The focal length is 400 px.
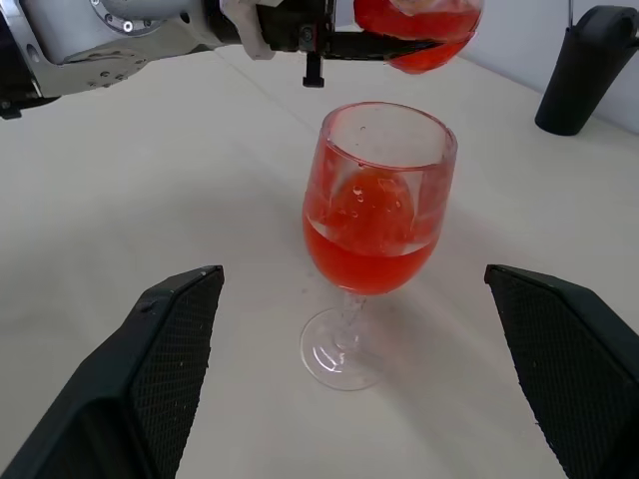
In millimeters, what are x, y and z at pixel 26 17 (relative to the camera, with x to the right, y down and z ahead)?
(-159, -125, 220)

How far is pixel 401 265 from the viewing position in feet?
0.572

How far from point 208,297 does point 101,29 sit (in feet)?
0.665

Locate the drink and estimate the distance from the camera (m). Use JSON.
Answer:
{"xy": [368, 261], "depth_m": 0.171}

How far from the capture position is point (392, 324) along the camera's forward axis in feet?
0.977

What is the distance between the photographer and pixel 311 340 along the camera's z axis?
284 mm

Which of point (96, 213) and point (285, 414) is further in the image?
point (96, 213)

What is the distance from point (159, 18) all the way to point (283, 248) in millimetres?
196

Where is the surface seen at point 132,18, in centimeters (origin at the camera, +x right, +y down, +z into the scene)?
(-9.9, -12.3, 21.6)

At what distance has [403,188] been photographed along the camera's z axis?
0.518 feet

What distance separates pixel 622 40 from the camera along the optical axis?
43.2cm

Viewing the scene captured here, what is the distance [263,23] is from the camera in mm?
216

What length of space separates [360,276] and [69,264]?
0.263 meters

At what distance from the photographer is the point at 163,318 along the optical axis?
2.73 inches

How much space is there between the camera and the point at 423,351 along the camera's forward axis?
28.3 centimetres

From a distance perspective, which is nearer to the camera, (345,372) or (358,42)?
(358,42)

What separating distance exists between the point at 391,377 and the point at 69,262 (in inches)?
10.64

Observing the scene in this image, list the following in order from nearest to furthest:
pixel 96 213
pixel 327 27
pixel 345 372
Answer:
pixel 327 27 < pixel 345 372 < pixel 96 213
